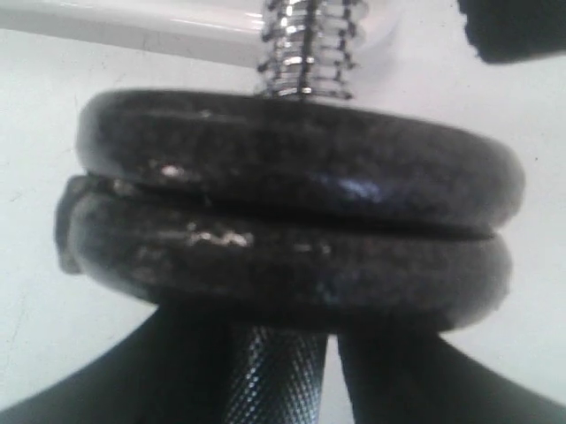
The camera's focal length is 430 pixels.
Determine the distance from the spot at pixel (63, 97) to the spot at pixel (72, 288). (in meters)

Roughly 0.083 meters in a straight line.

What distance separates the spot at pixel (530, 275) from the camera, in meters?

It's roughly 0.181 meters from the lens.

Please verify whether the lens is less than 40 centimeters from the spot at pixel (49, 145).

Yes

